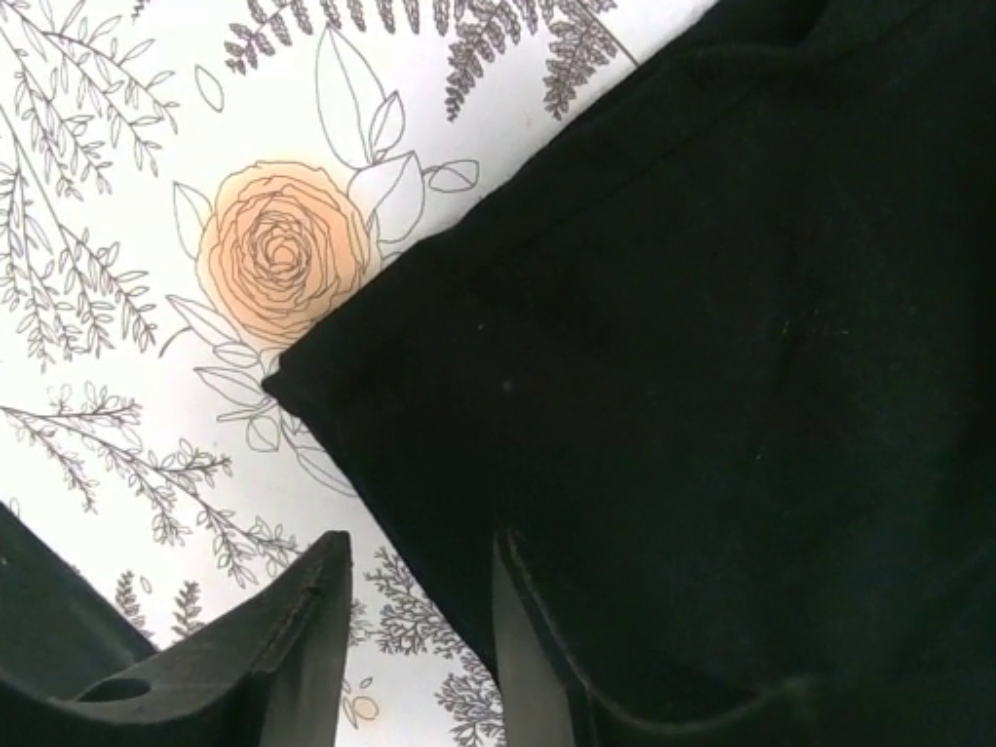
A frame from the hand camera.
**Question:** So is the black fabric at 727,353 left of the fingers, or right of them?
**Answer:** right

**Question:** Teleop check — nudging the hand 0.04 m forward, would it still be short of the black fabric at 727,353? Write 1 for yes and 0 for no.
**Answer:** 0

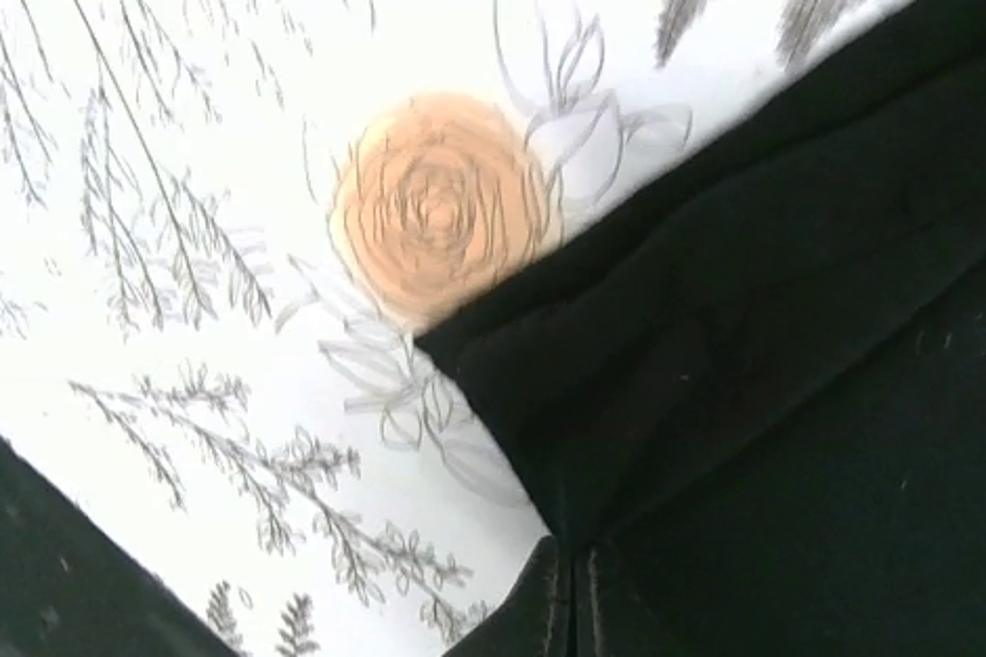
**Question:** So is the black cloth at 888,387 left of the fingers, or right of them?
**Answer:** right

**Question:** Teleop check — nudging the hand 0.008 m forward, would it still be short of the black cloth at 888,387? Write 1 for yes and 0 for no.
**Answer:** 1

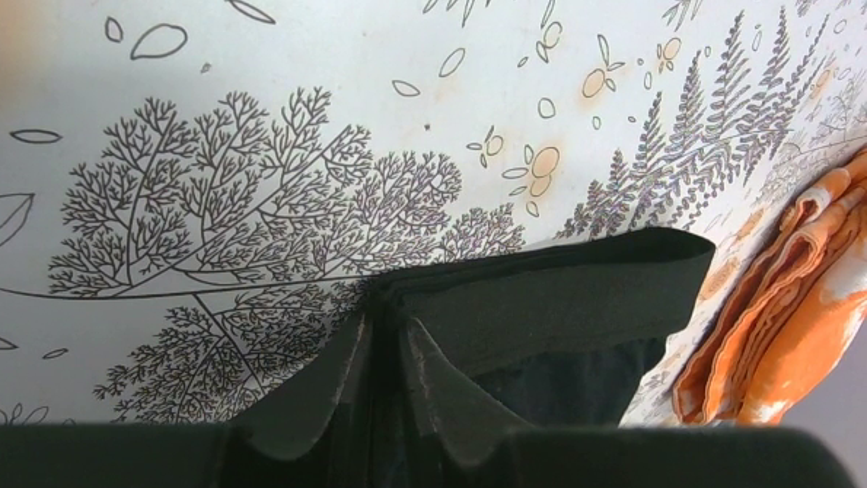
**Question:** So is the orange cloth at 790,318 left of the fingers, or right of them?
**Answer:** right

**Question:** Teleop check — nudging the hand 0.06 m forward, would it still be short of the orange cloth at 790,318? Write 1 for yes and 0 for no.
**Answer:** 1

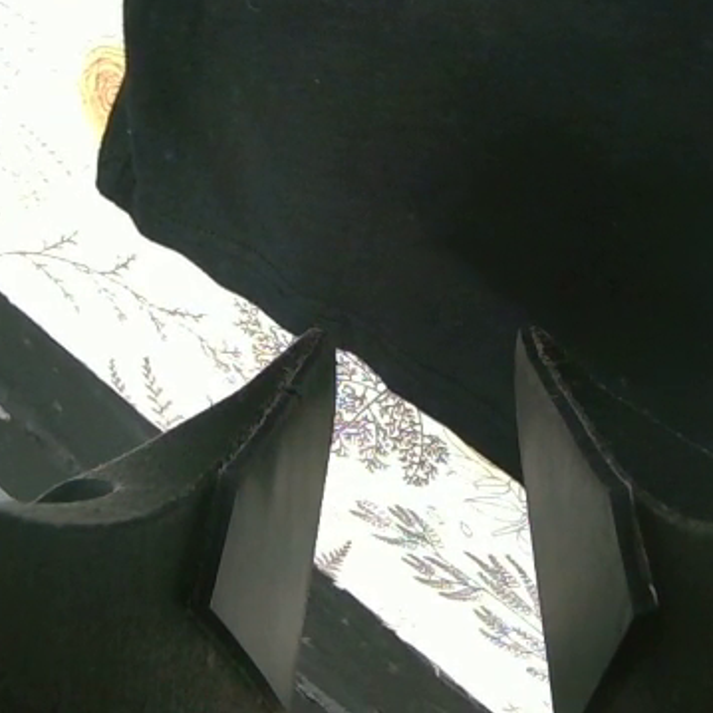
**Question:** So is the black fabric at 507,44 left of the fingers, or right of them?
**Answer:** right

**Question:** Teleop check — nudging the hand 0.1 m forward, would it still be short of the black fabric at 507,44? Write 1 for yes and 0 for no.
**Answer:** 0

